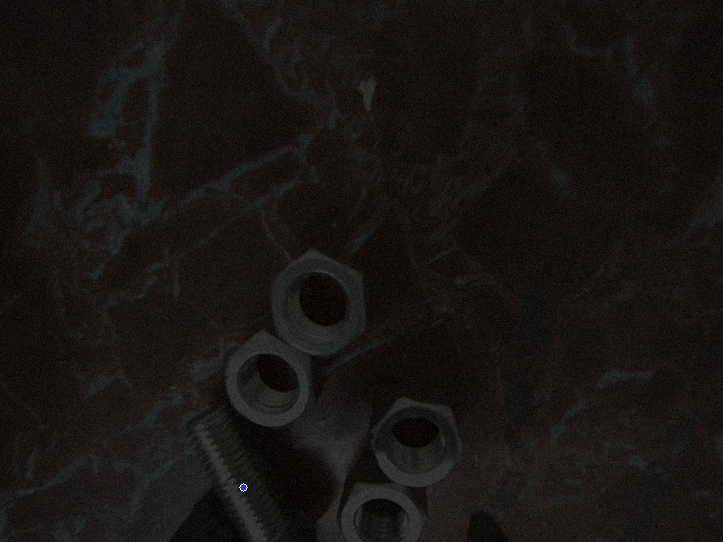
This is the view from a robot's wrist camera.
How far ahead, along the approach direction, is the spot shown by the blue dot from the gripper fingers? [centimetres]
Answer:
Approximately 1.2 cm.
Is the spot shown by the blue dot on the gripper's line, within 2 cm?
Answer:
No.
